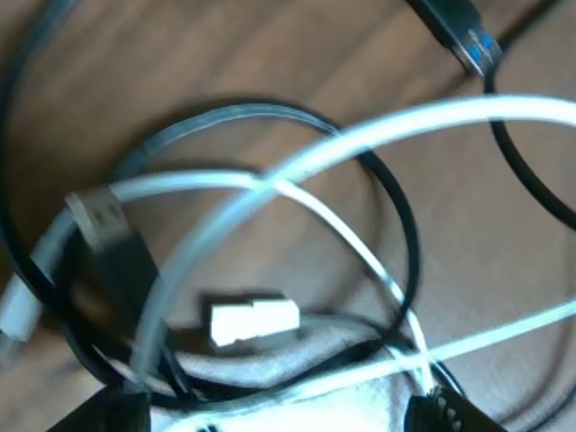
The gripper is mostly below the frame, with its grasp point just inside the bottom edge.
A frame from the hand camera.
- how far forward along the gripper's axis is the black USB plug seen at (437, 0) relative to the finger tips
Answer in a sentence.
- Moving straight along its axis, the tool tip reaches the level of the black USB plug seen at (437, 0) after 120 mm.
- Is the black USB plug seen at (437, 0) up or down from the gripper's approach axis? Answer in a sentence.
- To aim directly at the black USB plug seen at (437, 0), the end effector must shift, in its own frame, up.
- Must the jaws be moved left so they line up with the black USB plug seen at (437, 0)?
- no
